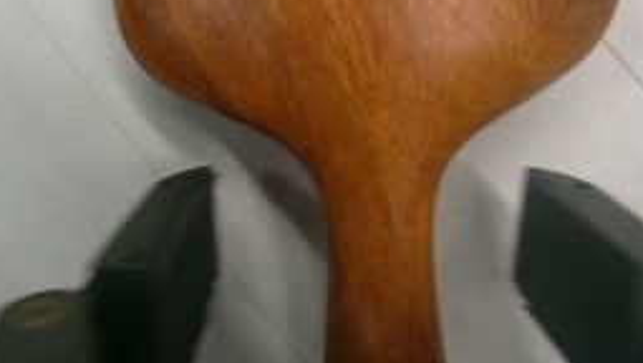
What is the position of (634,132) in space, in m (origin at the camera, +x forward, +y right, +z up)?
(0.117, 0.067, 0.010)

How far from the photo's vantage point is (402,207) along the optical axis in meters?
0.079

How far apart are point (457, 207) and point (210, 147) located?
0.175ft

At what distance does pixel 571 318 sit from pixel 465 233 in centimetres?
3.8

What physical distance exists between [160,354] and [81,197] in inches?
2.37

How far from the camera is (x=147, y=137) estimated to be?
116mm

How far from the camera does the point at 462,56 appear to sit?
71 mm

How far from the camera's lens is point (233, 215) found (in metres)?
0.114

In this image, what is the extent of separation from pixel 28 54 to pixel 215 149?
0.046 m

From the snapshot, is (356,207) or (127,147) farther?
(127,147)

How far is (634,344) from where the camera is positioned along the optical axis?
0.066 meters

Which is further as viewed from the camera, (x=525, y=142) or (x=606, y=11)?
(x=525, y=142)

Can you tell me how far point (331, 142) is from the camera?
7.7 cm

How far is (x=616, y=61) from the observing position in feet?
0.388

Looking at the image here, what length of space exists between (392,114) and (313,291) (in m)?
0.054

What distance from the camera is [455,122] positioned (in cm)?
7.3

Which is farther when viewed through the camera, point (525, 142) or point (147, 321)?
point (525, 142)

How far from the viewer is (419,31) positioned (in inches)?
2.75

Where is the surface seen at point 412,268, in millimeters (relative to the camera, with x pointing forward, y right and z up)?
(79, 13, -12)

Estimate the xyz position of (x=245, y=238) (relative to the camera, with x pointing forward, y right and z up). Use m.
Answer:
(0.114, -0.016, -0.012)

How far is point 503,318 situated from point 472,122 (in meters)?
0.056
